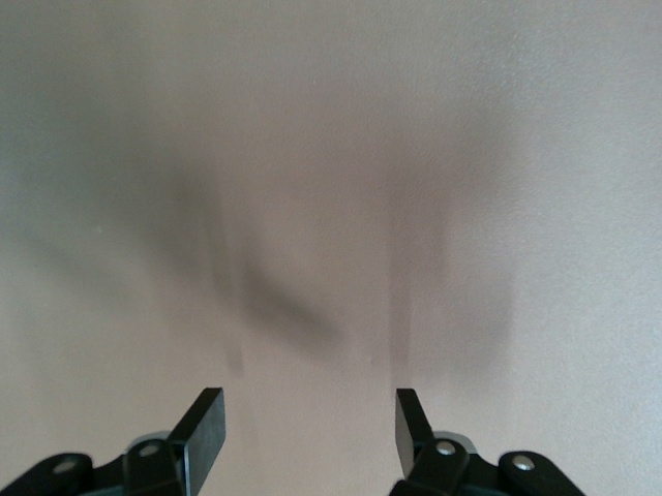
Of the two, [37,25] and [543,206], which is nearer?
[543,206]

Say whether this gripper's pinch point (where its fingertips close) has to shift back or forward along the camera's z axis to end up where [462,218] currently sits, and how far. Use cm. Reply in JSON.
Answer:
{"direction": "back", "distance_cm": 2.6}

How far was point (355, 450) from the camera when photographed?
0.577 ft

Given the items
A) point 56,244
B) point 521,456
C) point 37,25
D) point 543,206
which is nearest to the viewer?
point 521,456

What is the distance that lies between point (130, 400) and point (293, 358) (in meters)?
0.093

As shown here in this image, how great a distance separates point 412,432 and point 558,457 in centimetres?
7.7

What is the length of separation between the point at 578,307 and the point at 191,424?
0.445 feet

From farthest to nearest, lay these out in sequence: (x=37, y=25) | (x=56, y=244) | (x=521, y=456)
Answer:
(x=56, y=244) → (x=37, y=25) → (x=521, y=456)

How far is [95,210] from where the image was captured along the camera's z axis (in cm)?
17.0

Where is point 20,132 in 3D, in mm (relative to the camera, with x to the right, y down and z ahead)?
(-132, -50, 167)

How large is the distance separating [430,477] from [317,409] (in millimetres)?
88

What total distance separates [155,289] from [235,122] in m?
0.082

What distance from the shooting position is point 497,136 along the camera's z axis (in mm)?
128

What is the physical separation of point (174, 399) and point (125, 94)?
136 millimetres

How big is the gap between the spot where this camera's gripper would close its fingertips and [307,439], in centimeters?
2.7

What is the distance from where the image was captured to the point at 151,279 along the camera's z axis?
0.570 ft

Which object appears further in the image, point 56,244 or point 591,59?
point 56,244

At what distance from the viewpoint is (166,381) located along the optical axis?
0.189 meters

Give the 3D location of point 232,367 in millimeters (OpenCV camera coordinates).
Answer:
(-45, 51, 178)

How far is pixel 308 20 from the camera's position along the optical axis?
131 mm

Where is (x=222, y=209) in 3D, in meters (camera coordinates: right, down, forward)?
(-0.043, -0.017, 0.157)

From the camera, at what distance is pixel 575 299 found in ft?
0.451

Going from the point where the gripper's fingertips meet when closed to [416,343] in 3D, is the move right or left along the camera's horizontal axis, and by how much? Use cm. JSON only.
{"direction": "right", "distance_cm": 4.2}

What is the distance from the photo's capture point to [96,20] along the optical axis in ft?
0.479

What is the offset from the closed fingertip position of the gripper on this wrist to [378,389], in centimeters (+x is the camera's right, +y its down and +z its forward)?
(2.8, -0.6, 0.0)

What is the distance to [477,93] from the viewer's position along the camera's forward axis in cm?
12.6

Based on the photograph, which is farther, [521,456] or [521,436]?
[521,436]
